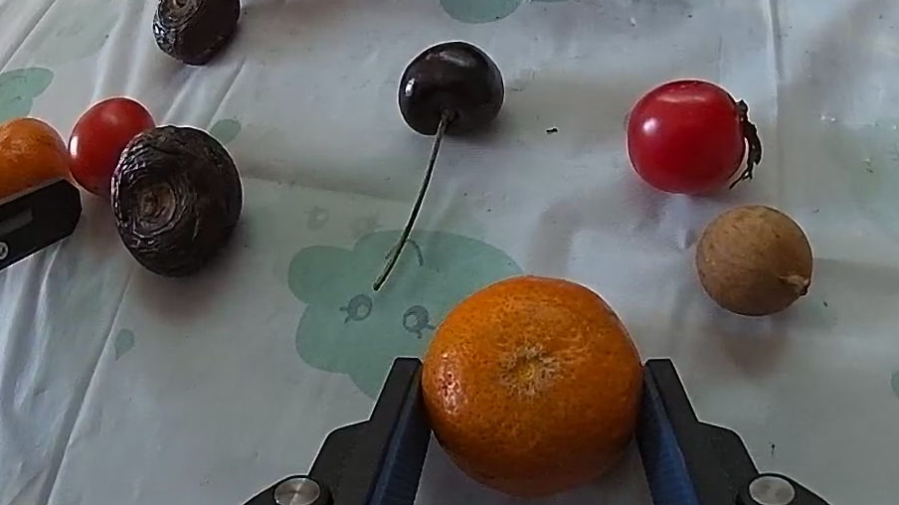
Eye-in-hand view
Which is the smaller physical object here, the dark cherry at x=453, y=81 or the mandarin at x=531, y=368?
the dark cherry
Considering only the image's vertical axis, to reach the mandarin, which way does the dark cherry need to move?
down
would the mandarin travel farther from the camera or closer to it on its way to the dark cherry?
farther
